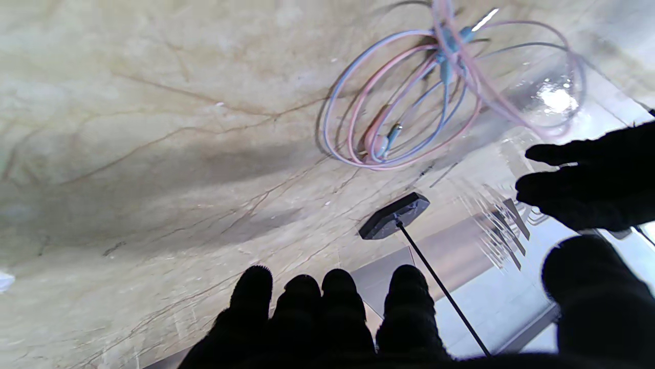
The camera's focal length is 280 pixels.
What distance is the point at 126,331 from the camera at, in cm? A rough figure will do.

27 centimeters

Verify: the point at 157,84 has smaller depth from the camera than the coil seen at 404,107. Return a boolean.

true

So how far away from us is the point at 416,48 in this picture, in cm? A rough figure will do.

14 centimeters

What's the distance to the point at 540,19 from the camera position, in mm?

170 millimeters

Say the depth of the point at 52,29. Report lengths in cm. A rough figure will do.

7 centimeters

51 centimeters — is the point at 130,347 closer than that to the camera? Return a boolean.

true

